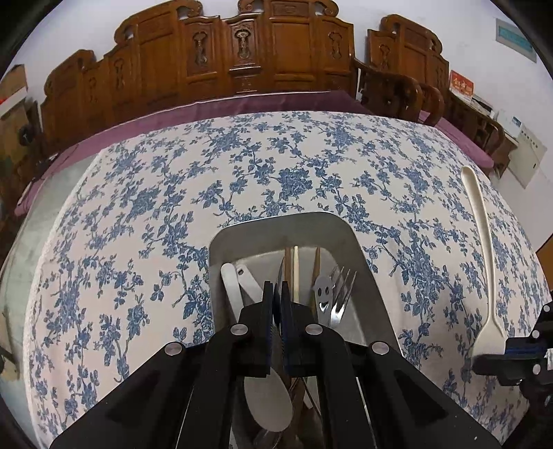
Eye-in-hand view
[request] Say which is nearer to the lens: point (155, 136) or the tray at (283, 225).
[reply] the tray at (283, 225)
[request] At what distance from the camera does point (109, 324) appear?
[reply] 16.6 cm
[request] is point (294, 282) behind point (440, 158) depth-wise
[reply] no
[request] Distance from camera to point (327, 298): does it exceed 8 cm?
[reply] yes
[request] how far away is point (190, 343) from the tray at (283, 225)
[reply] 14.0 cm
[request] which is deeper point (451, 220) or point (190, 343)
[reply] point (451, 220)
